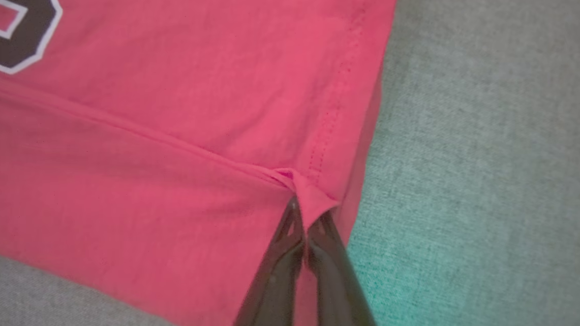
Input: How far off is pixel [541, 158] from whoever took this picture?
Output: 100 mm
Input: How much distance separates the camera from pixel [207, 164]?
Output: 104 mm
Input: depth from camera for pixel [131, 158]
Output: 107 mm
